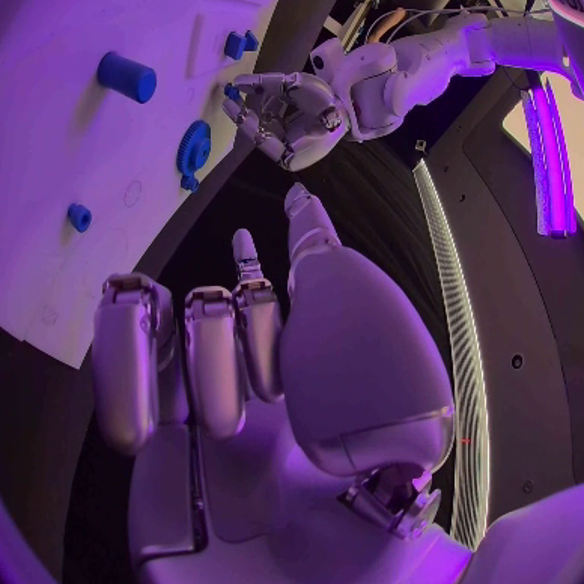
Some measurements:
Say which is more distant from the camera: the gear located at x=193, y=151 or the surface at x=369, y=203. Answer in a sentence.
For the gear located at x=193, y=151 versus the surface at x=369, y=203, the deeper object is the surface at x=369, y=203.
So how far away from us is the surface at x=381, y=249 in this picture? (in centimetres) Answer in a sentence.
The range from the camera to the surface at x=381, y=249 is 136.3 cm.
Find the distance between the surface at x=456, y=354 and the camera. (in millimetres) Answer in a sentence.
The surface at x=456, y=354 sits 1419 mm from the camera.
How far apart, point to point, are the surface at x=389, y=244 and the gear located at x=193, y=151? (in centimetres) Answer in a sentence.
From the surface at x=389, y=244 to the gear located at x=193, y=151 it is 152.1 cm.
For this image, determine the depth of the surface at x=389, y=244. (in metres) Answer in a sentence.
The surface at x=389, y=244 lies at roughly 1.441 m from the camera.
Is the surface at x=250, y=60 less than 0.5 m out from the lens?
Yes.
